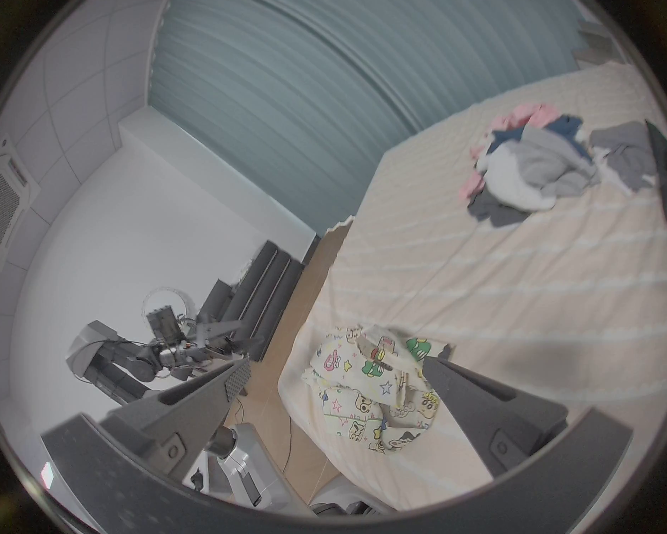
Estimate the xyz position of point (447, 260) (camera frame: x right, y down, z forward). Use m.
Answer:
(0.248, -0.015, 0.362)

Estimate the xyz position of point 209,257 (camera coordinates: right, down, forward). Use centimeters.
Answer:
(-129.8, -10.0, 171.5)

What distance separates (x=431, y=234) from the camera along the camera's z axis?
0.44 meters

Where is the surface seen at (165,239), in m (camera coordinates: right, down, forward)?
(-1.690, -0.277, 1.446)

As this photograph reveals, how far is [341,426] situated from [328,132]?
1.69m

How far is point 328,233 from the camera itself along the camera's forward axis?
92.22 inches

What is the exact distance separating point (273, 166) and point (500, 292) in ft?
6.55

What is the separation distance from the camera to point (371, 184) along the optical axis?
97.6 cm

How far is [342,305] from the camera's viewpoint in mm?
551

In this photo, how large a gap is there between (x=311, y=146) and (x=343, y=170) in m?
0.35

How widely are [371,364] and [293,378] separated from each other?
326 millimetres

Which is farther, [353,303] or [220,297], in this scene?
[220,297]

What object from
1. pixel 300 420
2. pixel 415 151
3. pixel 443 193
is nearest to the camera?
pixel 300 420

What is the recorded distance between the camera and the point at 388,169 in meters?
0.92

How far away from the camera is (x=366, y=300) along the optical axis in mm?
490

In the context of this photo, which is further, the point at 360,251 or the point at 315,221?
the point at 315,221

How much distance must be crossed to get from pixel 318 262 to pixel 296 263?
274 mm

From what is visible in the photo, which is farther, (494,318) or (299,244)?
(299,244)

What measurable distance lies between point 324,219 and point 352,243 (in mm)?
1524

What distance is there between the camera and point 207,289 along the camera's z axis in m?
1.66

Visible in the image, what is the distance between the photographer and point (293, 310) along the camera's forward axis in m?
1.81

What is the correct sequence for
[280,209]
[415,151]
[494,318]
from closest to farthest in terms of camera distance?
[494,318], [415,151], [280,209]

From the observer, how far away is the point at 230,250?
1853 mm
